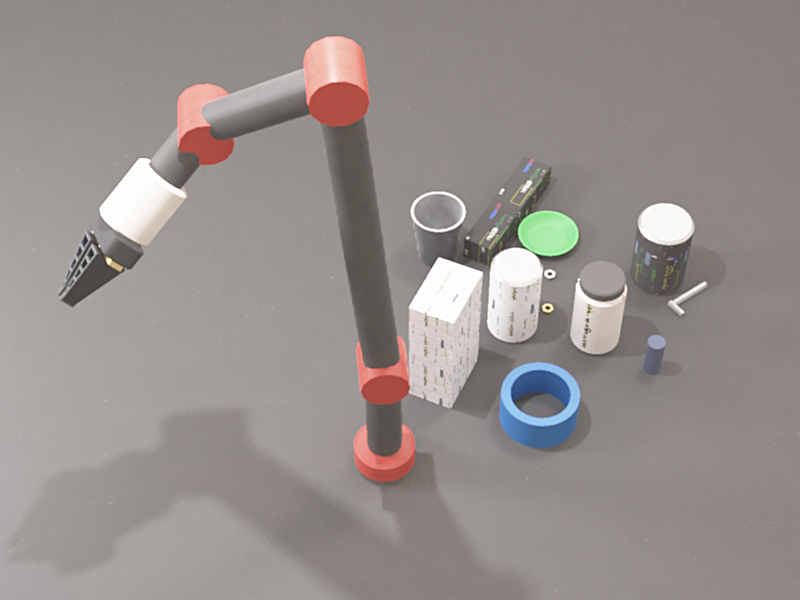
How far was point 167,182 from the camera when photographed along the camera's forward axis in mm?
1657

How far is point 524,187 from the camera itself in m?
2.24

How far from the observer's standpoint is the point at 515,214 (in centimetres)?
220.8

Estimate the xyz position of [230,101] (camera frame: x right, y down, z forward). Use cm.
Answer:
(-17.0, -19.9, 159.8)

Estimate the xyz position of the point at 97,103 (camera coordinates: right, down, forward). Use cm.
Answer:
(-45.8, -29.8, 241.0)

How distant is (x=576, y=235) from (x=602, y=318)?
8.35 inches

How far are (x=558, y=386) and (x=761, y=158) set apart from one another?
54.4cm

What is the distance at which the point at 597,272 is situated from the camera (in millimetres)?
2027

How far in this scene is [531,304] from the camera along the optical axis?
2.06 m

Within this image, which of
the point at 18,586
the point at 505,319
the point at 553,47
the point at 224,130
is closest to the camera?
the point at 224,130

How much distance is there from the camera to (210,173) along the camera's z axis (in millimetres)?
2315

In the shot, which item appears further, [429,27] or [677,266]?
[429,27]

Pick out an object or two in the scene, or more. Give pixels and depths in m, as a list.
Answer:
- can (514, 295): 2.032 m

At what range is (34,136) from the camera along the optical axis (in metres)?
2.37

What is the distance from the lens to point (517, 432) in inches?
78.54

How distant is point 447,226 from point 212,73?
0.50 meters

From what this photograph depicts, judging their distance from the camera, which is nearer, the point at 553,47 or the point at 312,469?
the point at 312,469

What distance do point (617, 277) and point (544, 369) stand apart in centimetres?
14.9
